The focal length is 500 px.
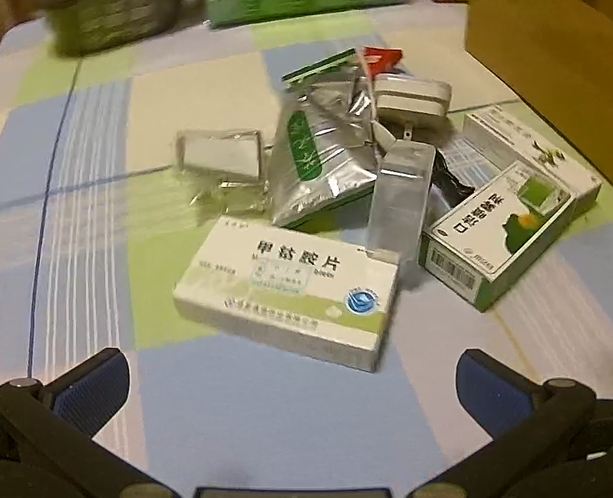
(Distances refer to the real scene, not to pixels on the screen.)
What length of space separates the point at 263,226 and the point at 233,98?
0.19m

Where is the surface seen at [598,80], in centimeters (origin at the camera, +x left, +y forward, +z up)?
(-25.0, 35.8, 14.1)

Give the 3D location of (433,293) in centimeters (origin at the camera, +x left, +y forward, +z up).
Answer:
(-8.0, 31.0, -2.8)

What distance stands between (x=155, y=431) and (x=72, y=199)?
0.21 m

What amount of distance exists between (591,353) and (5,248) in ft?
1.37

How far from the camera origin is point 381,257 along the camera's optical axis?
30.3 centimetres

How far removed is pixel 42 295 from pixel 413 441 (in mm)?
254

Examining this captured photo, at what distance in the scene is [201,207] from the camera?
0.36 meters

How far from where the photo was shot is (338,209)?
352mm

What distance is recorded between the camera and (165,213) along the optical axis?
35.8 centimetres

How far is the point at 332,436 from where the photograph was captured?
0.25 metres

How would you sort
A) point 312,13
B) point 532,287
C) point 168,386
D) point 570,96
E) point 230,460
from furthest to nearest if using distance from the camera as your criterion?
point 312,13 → point 570,96 → point 532,287 → point 168,386 → point 230,460

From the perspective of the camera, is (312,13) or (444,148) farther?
(312,13)

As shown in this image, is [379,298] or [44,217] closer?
[379,298]

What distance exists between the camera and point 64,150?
16.16 inches

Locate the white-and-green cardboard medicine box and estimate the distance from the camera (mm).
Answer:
(290,300), 282 mm

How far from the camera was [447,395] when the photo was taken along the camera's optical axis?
26.5 centimetres

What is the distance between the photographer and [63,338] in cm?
28.8
